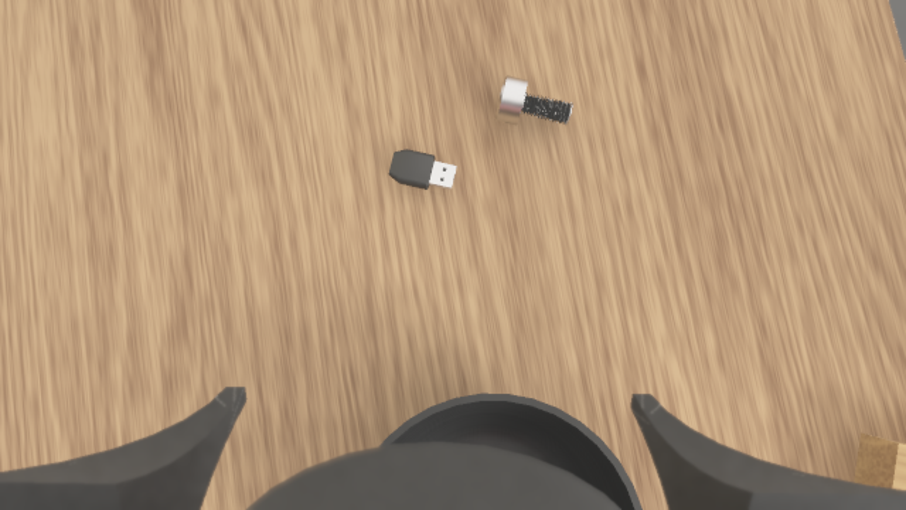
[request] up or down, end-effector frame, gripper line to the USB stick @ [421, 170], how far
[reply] 0.6 inches up
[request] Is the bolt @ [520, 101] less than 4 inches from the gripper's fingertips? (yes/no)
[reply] No
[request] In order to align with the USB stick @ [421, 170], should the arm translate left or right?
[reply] Left
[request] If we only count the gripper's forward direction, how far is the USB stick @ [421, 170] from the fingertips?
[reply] ~6.8 inches
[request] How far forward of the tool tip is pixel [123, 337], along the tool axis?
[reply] ~5.6 inches
